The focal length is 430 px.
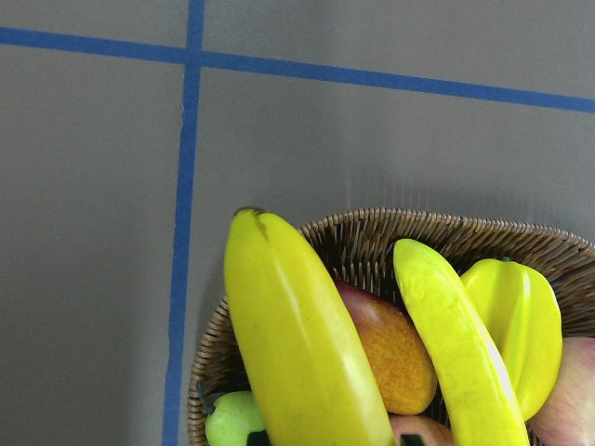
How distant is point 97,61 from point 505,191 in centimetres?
29.7

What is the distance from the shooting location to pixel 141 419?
11.07 inches

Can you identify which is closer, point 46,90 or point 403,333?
point 403,333

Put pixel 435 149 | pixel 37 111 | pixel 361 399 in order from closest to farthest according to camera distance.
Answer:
pixel 361 399, pixel 37 111, pixel 435 149

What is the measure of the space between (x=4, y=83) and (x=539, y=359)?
0.364m

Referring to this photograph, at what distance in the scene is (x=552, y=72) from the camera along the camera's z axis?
0.324m

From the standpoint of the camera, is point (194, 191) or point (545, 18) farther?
point (545, 18)

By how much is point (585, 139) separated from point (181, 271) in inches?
12.48

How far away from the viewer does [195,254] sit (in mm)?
284

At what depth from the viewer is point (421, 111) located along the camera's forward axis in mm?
308

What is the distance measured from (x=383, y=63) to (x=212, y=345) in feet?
0.721

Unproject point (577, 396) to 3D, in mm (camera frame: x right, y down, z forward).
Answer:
(163, 102, 249)

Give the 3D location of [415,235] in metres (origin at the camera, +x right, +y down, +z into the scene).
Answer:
(0.075, 0.009, 0.274)

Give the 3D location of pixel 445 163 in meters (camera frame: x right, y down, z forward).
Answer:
(0.107, -0.043, 0.312)

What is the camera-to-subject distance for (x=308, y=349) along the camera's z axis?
5.19 inches

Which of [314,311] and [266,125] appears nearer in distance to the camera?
[314,311]

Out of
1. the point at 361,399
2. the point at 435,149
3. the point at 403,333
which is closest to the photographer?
the point at 361,399

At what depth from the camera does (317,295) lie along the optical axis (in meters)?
0.140

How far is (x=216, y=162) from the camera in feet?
0.934

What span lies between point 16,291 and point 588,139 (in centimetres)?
42.0

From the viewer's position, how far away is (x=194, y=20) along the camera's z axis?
11.03 inches

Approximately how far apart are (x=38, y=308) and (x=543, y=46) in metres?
0.398

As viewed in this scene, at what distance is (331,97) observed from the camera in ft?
0.973
